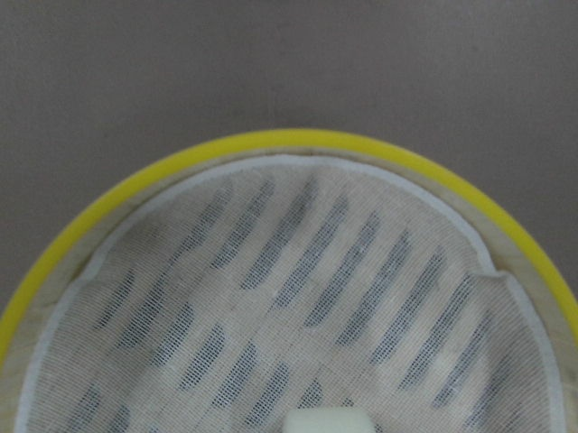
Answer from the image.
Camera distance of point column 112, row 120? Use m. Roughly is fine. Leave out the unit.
0.21
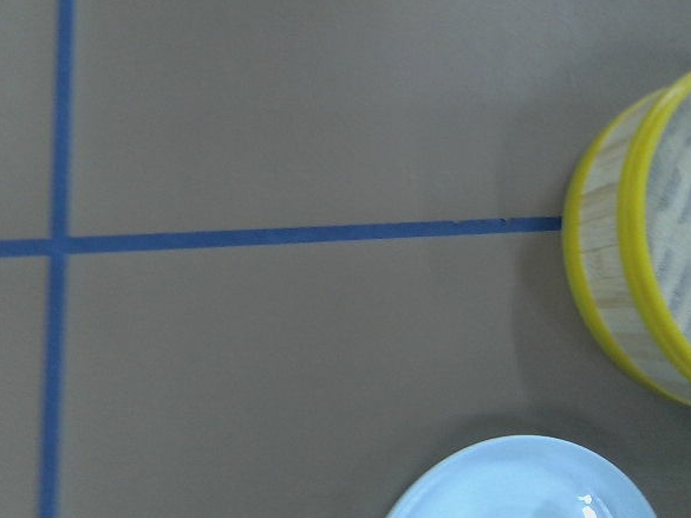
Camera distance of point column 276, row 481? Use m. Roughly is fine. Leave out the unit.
0.28
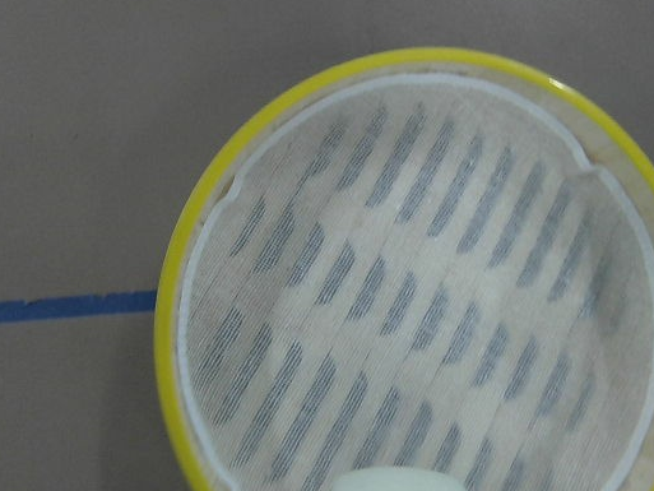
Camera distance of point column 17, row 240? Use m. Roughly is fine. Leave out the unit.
0.29
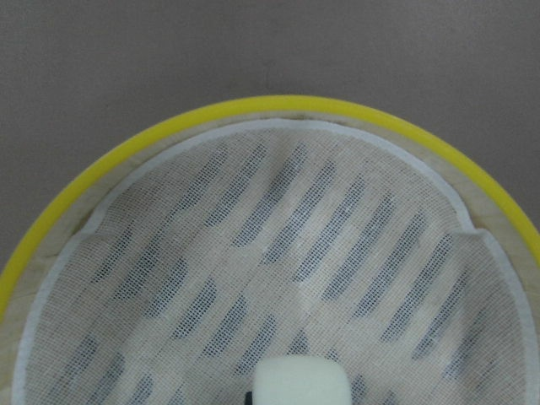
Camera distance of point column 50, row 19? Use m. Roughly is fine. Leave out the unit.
0.21
